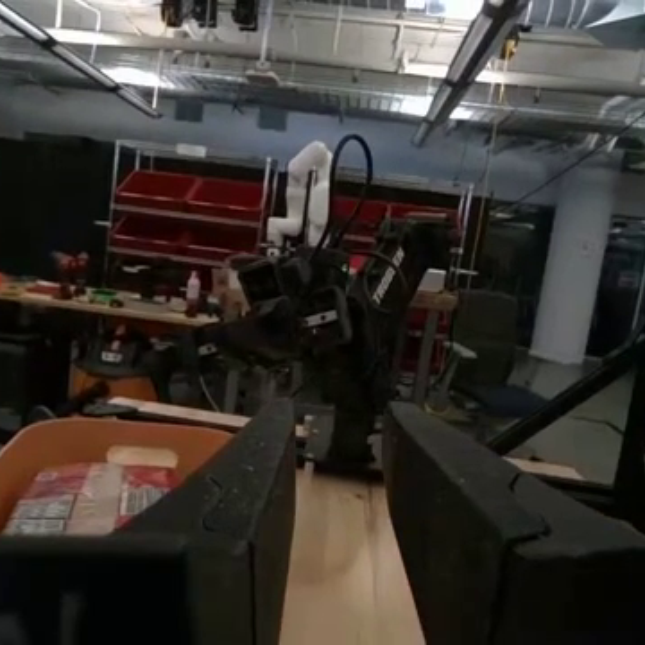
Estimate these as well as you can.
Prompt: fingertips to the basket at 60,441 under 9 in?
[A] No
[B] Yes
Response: A

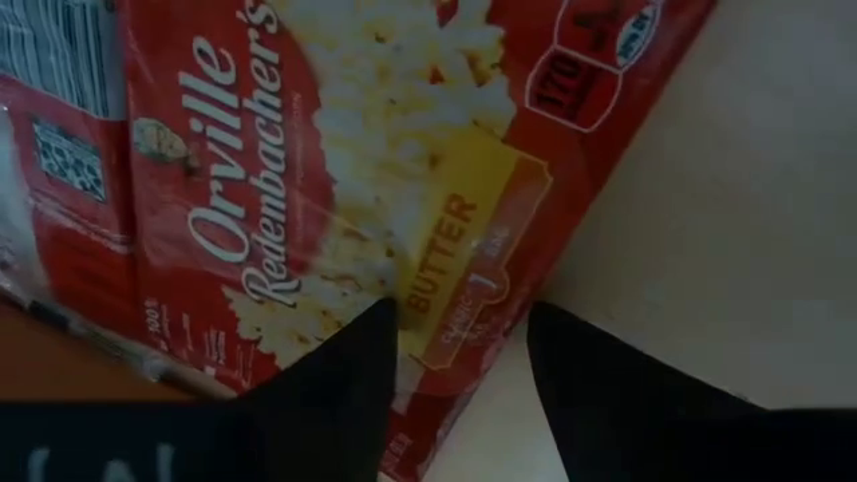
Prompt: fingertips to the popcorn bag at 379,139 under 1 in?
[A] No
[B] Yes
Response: A

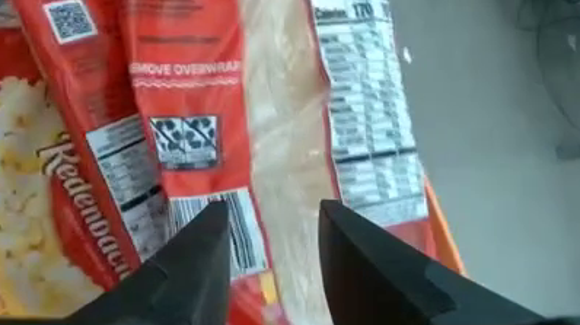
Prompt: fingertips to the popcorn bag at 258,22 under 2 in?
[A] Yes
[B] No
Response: B

